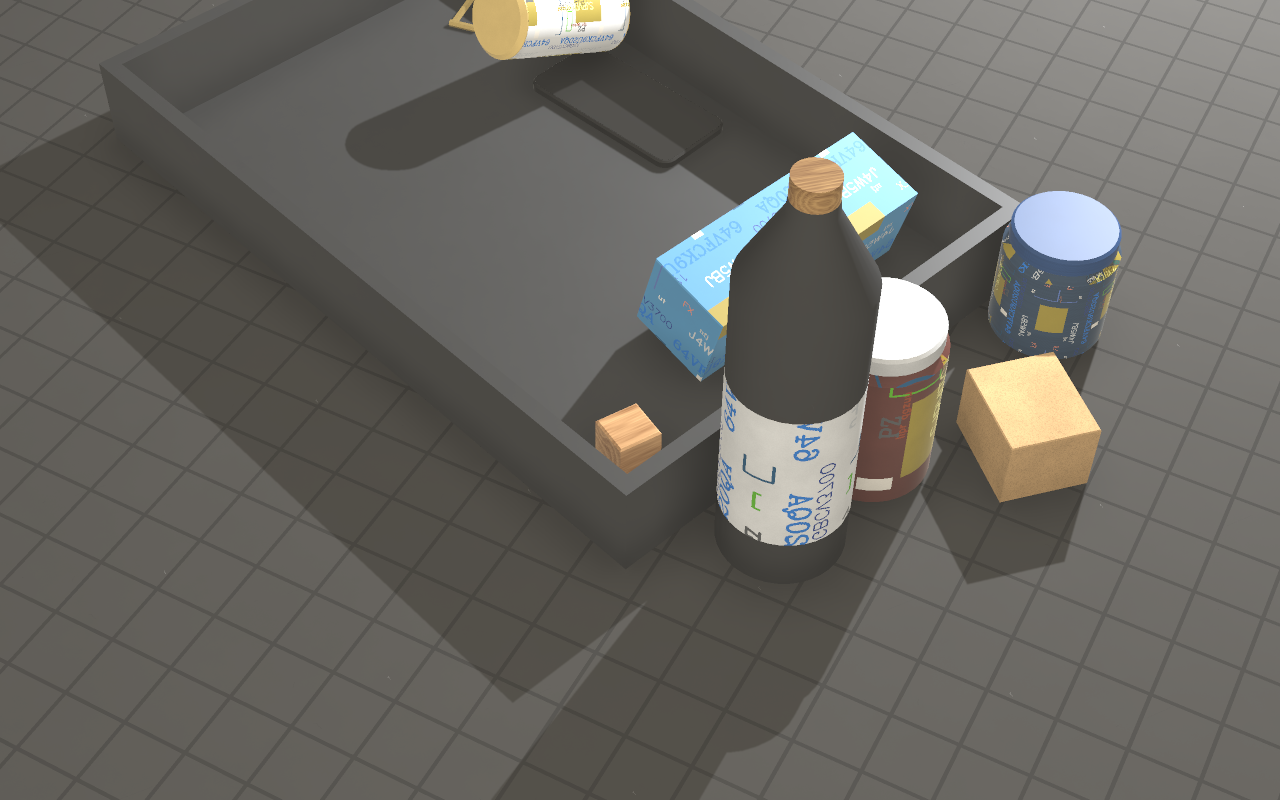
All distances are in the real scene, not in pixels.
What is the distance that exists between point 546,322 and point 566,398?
0.255ft

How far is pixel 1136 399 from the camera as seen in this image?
1367 mm

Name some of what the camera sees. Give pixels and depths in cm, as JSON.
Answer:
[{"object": "bottle", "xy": [795, 383], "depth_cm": 111.3}, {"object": "jar", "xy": [1055, 274], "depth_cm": 133.0}]

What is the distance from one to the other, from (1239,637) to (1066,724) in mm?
138

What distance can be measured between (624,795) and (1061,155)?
68.9 centimetres

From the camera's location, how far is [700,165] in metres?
1.532

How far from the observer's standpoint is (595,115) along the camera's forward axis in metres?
1.560

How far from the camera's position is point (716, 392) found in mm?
1363

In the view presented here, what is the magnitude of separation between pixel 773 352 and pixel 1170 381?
1.360 feet

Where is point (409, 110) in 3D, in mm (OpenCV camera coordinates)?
(-189, -238, 1575)

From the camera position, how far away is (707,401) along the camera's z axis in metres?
1.357

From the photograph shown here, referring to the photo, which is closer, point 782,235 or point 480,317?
point 782,235

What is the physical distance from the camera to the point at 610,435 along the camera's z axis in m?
1.291

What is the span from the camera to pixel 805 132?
4.987 feet

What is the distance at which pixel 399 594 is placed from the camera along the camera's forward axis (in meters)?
1.242

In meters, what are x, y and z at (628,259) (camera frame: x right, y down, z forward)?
(-0.009, -0.107, 1.456)

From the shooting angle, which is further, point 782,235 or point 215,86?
point 215,86

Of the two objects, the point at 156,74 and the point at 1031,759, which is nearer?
the point at 1031,759
